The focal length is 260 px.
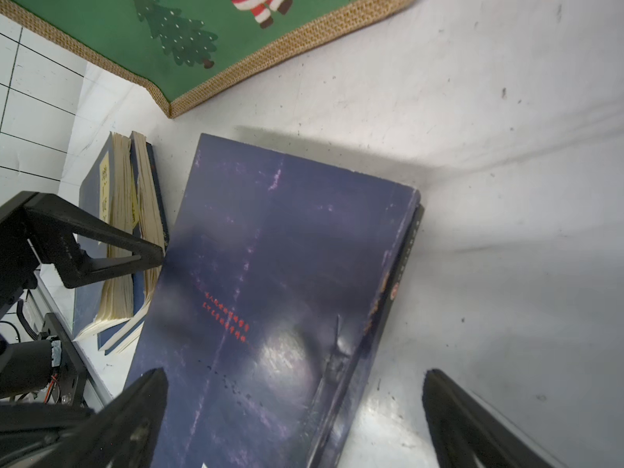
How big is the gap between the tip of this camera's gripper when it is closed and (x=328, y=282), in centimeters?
4.2

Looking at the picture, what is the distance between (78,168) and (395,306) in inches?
23.13

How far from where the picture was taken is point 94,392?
291 mm

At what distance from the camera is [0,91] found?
453 millimetres

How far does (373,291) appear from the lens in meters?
0.112

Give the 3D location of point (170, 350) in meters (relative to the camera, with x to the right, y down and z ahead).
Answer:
(-0.095, 0.073, 0.169)

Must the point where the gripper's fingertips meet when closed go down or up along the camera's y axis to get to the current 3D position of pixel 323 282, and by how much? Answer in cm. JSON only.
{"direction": "up", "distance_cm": 3.0}

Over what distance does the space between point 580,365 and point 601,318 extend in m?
0.016

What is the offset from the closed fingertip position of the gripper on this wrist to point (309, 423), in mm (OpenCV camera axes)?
(5, 29, 23)

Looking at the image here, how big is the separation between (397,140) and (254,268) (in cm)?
10.0

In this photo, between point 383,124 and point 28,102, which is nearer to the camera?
point 383,124

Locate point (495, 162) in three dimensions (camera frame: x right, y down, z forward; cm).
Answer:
(7.7, -2.8, 11.7)

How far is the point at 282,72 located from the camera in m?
0.194

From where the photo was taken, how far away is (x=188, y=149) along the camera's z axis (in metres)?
0.252

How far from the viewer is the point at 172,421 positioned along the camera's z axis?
16.1cm

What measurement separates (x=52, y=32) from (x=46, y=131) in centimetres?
48.6

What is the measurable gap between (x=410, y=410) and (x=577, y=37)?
0.156 m

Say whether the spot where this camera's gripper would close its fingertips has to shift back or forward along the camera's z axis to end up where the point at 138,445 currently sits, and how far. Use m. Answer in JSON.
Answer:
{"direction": "back", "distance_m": 0.018}

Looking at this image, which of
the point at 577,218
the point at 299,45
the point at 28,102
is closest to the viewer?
the point at 577,218

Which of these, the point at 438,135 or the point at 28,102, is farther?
the point at 28,102

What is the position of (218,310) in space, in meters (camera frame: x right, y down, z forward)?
(-0.056, 0.042, 0.152)

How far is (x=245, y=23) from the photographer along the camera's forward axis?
176 millimetres

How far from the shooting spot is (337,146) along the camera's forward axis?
0.527ft

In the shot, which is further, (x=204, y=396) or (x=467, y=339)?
(x=204, y=396)

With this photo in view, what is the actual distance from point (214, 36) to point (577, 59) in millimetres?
206

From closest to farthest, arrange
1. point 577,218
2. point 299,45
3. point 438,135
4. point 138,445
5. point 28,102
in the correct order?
point 138,445
point 577,218
point 438,135
point 299,45
point 28,102

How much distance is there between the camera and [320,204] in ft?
0.420
